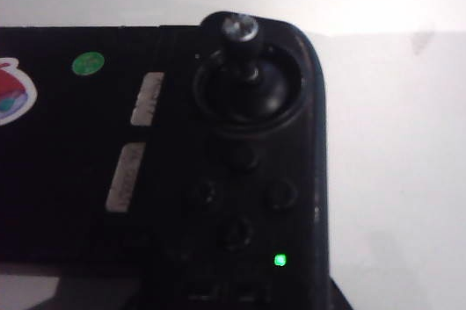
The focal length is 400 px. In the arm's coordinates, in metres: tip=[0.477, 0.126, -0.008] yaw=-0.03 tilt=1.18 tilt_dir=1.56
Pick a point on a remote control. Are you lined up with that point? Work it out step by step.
Remote control: pixel (162, 148)
Where the gripper would land, going straight down: (240, 281)
Offset right in the picture ~ -0.021 m
Offset up in the picture ~ 0.029 m
Picture right, in the arm's axes = (cos(yaw), sin(yaw)) = (cos(-0.03), sin(-0.03)) = (1.000, -0.030)
Picture up, in the arm's axes = (-sin(yaw), cos(yaw)) = (0.030, 1.000)
Move = offset right * picture right + offset up * picture up = -0.021 * (1.000, -0.030) + 0.029 * (0.030, 1.000) = (-0.020, 0.030) m
Target = tip + move = (0.477, 0.126) + (-0.020, 0.030) = (0.457, 0.156) m
Length of the move = sqrt((-0.020)**2 + 0.030**2) = 0.036 m
Lined up (within 0.02 m)? 0.036 >= 0.02, so no
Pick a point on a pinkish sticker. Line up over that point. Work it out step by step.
Pinkish sticker: pixel (13, 90)
Where the gripper would land, going straight down: (240, 281)
Offset right in the picture ~ -0.077 m
Offset up in the picture ~ 0.058 m
Picture right, in the arm's axes = (cos(yaw), sin(yaw)) = (cos(-0.03), sin(-0.03)) = (1.000, -0.030)
Picture up, in the arm's axes = (-sin(yaw), cos(yaw)) = (0.030, 1.000)
Move = offset right * picture right + offset up * picture up = -0.077 * (1.000, -0.030) + 0.058 * (0.030, 1.000) = (-0.075, 0.060) m
Target = tip + move = (0.477, 0.126) + (-0.075, 0.060) = (0.402, 0.186) m
Length of the move = sqrt((-0.075)**2 + 0.060**2) = 0.096 m
Already lined up (within 0.02 m)? 0.096 >= 0.02, so no
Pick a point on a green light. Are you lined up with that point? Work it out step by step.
Green light: pixel (279, 258)
Where the gripper would land, going straight down: (240, 281)
Offset right in the picture ~ 0.010 m
Offset up in the picture ~ 0.000 m
Picture right, in the arm's axes = (cos(yaw), sin(yaw)) = (cos(-0.03), sin(-0.03)) = (1.000, -0.030)
Picture up, in the arm's axes = (-sin(yaw), cos(yaw)) = (0.030, 1.000)
Move = offset right * picture right + offset up * picture up = 0.010 * (1.000, -0.030) + 0.000 * (0.030, 1.000) = (0.010, 0.000) m
Target = tip + move = (0.477, 0.126) + (0.010, 0.000) = (0.487, 0.126) m
Length of the move = sqrt(0.010**2 + 0.000**2) = 0.010 m
Lined up (within 0.02 m)? 0.010 < 0.02, so yes
